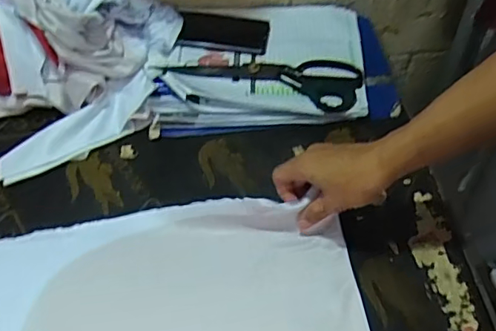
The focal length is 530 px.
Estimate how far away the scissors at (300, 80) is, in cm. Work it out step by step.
Edge pixels: (163, 76), (363, 76)
Real size across the line of sight ≈ 29.1 cm
Apparent size = 363 − 163 = 200 px
Distance from the camera = focal length × real size / apparent size = 530 × 29.1 / 200 = 77.1 cm
